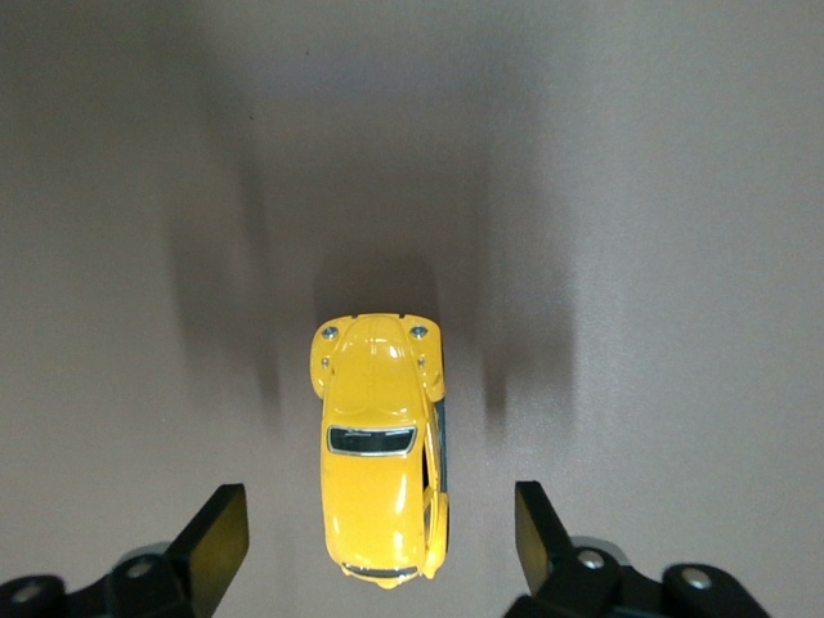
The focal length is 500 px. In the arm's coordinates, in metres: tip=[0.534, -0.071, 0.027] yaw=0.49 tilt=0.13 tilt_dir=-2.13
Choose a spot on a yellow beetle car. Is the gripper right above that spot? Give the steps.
Yellow beetle car: at (376, 363)
Spot straight below the gripper: (382, 492)
Offset right in the image ≈ 0.000 m
Offset up in the image ≈ 0.045 m
Image right, in the arm's axes = (cos(yaw), sin(yaw)) = (cos(0.49), sin(0.49)) = (0.882, 0.471)
Image up, in the arm's axes = (-sin(yaw), cos(yaw)) = (-0.471, 0.882)
Move = offset right × image right + offset up × image up = 0.000 × (0.882, 0.471) + 0.045 × (-0.471, 0.882) = (-0.021, 0.040) m
Goal = tip + move = (0.534, -0.071) + (-0.021, 0.040) = (0.513, -0.031) m
Distance to move = √((-0.021)² + 0.040²) = 0.045 m
Lined up (within 0.02 m)? 0.045 ≥ 0.02, so no
